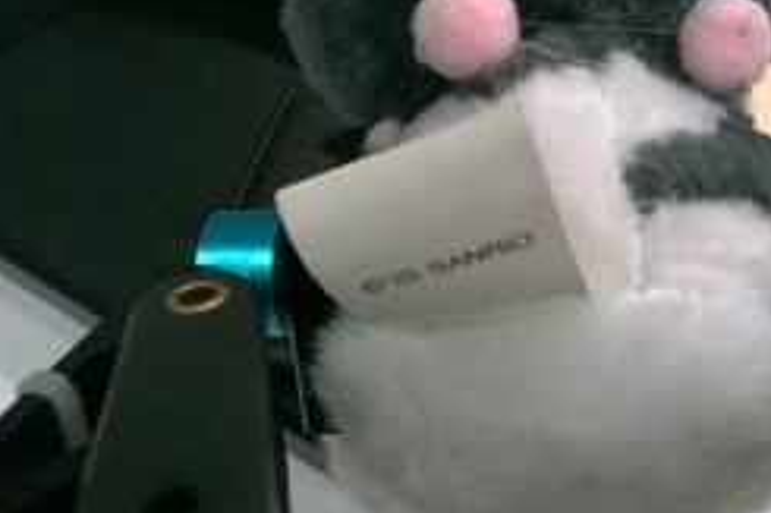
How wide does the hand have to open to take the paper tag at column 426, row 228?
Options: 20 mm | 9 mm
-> 20 mm
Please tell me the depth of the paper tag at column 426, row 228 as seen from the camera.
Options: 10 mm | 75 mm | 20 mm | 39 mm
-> 75 mm
